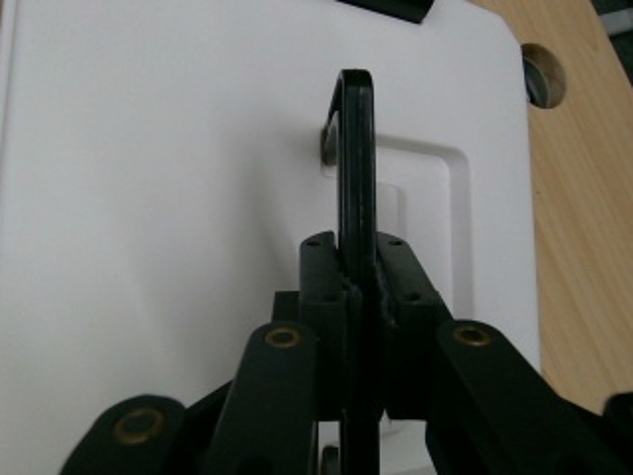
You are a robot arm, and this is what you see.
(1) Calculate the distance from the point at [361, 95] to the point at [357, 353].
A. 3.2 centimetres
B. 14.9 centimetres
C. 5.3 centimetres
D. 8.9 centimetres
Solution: C
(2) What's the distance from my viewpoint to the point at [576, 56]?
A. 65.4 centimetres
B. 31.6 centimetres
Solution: B
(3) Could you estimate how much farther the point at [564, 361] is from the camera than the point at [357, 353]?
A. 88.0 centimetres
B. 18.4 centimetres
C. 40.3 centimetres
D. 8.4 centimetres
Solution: B
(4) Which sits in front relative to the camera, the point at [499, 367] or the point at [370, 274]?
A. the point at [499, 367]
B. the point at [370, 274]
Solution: A
